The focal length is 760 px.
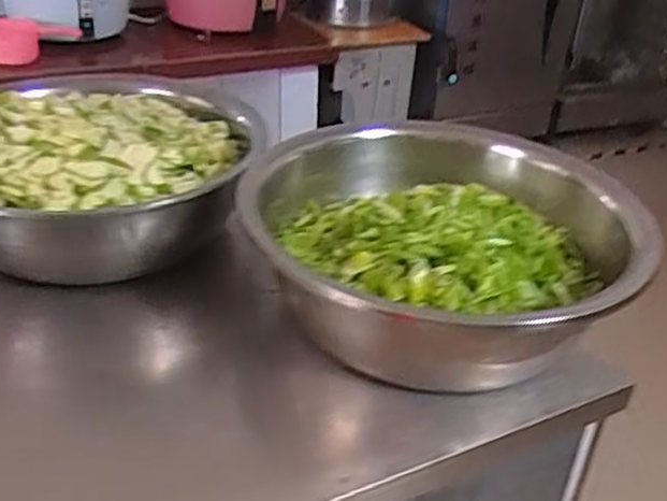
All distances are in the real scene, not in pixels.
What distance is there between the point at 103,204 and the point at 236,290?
0.810 ft

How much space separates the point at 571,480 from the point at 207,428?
1.795 feet

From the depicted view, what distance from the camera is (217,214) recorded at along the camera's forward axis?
42.36 inches

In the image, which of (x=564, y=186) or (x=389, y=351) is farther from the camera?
(x=564, y=186)

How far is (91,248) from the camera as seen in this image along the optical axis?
1080 millimetres

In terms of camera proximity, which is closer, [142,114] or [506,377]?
[506,377]

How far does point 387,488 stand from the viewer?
0.870 metres

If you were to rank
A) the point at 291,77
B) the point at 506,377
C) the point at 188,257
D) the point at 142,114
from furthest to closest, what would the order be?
the point at 291,77 → the point at 142,114 → the point at 188,257 → the point at 506,377

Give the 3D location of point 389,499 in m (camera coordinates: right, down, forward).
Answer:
(0.064, 0.284, 0.874)

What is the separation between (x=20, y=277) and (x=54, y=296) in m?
0.057

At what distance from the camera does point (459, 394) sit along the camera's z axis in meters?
0.989

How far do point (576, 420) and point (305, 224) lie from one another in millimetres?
480

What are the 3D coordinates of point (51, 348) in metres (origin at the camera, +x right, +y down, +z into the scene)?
(-0.407, 0.142, 1.086)

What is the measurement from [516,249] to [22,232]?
2.233 feet

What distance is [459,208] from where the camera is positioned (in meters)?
1.056

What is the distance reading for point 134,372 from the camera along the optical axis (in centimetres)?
104.1

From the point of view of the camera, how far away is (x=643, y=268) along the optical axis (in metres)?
0.943

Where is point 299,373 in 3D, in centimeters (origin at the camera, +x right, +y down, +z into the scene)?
(-4.7, 16.7, 103.5)

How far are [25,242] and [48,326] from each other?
0.426 ft

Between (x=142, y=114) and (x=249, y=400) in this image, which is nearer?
(x=249, y=400)

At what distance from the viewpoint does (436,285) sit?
0.987 meters

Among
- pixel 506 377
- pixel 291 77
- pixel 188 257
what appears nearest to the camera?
pixel 506 377

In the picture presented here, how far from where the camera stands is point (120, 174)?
3.716ft
